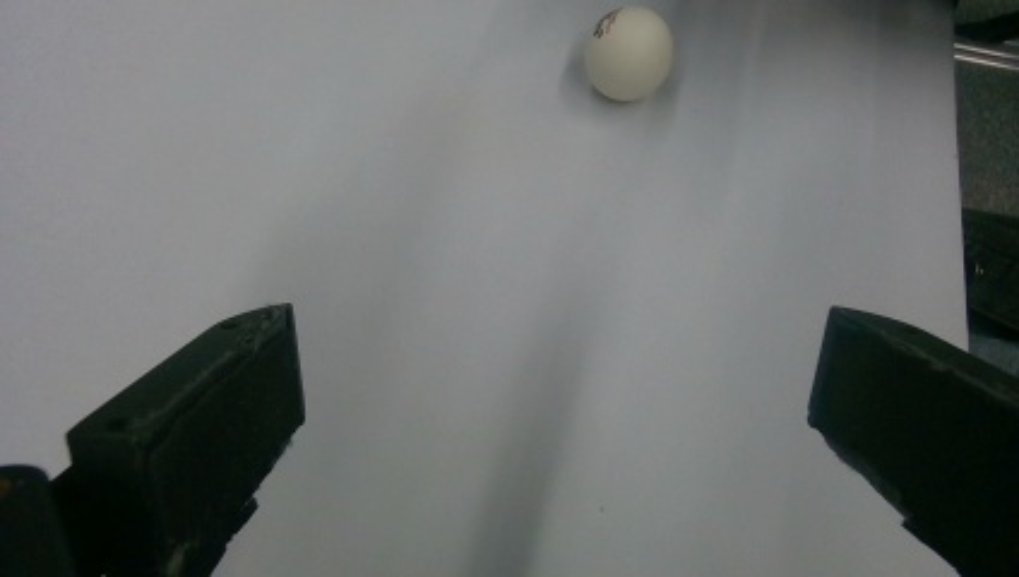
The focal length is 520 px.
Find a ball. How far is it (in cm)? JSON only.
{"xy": [626, 54], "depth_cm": 22.7}
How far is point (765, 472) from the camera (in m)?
0.197
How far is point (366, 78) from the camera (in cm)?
27.2
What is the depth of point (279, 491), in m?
0.198
